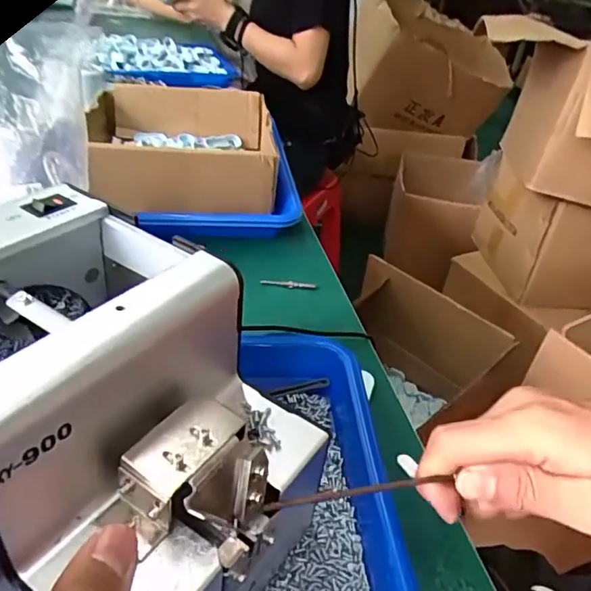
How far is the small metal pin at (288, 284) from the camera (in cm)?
48.2
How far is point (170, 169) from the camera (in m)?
0.545
